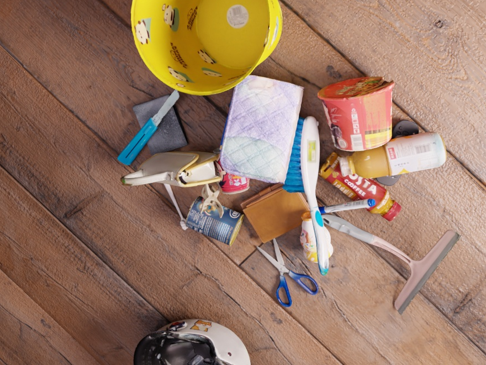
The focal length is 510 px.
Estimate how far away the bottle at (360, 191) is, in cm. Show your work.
Opposite edges: (324, 162), (397, 214)
Actual size across the line of sight ≈ 18.1 cm
Size in the image = sqrt((397 - 324)^2 + (214 - 162)^2) = 90 px
Depth = focal length * actual size / size in the image = 510 * 18.1 / 90 = 102.6 cm
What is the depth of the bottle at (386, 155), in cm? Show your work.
Opposite edges: (341, 167), (445, 146)
Actual size across the line of sight ≈ 20.1 cm
Size in the image = sqrt((445 - 341)^2 + (167 - 146)^2) = 106 px
Depth = focal length * actual size / size in the image = 510 * 20.1 / 106 = 96.7 cm
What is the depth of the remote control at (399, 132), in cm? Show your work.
Opposite edges: (410, 120), (382, 184)
Actual size across the line of sight ≈ 13.8 cm
Size in the image = sqrt((410 - 382)^2 + (184 - 120)^2) = 70 px
Depth = focal length * actual size / size in the image = 510 * 13.8 / 70 = 100.5 cm
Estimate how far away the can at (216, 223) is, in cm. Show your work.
Opposite edges: (189, 210), (239, 231)
Actual size across the line of sight ≈ 11.8 cm
Size in the image = sqrt((239 - 189)^2 + (231 - 210)^2) = 54 px
Depth = focal length * actual size / size in the image = 510 * 11.8 / 54 = 111.4 cm
